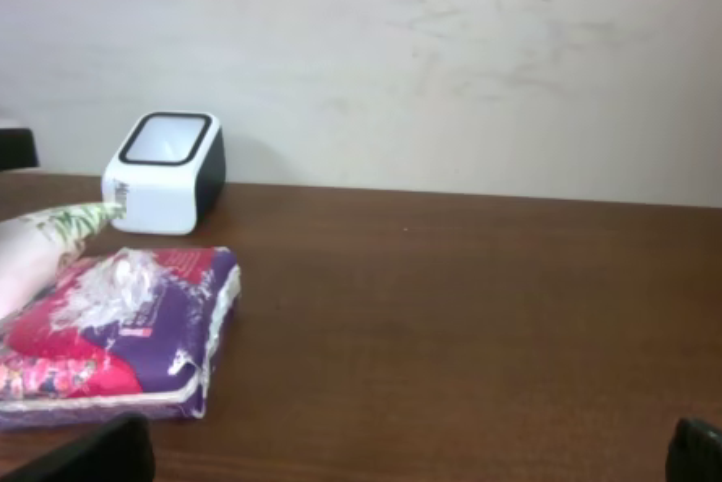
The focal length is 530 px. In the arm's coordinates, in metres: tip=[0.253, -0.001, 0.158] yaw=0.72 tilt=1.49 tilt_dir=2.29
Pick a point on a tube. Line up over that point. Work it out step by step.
Tube: at (33, 244)
Going straight down, the gripper lands: below the picture
Offset right in the picture ≈ -0.234 m
Offset up in the picture ≈ 0.220 m
Picture right, in the arm's axes = (cos(yaw), sin(yaw)) = (cos(0.72), sin(0.72)) = (0.752, 0.659)
Picture up, in the arm's axes = (-sin(yaw), cos(yaw)) = (-0.659, 0.752)
Move = offset right · picture right + offset up · picture up = -0.234 · (0.752, 0.659) + 0.220 · (-0.659, 0.752) = (-0.321, 0.011) m
Target = tip + move = (0.253, -0.001) + (-0.321, 0.011) = (-0.068, 0.010) m
Distance to move = √((-0.321)² + 0.011²) = 0.321 m
Lined up to begin with (within 0.02 m)? 0.321 ≥ 0.02, so no
